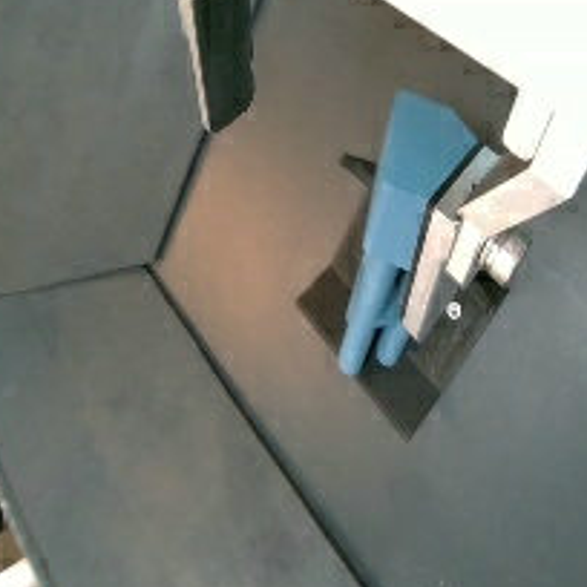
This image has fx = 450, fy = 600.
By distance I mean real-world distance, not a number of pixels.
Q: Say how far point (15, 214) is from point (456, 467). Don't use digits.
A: four hundred sixty-two millimetres
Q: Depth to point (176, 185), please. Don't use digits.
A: four hundred sixty-six millimetres
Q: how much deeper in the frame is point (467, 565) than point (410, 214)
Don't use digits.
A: one hundred twenty-eight millimetres
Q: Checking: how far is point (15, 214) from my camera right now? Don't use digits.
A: four hundred sixty-four millimetres
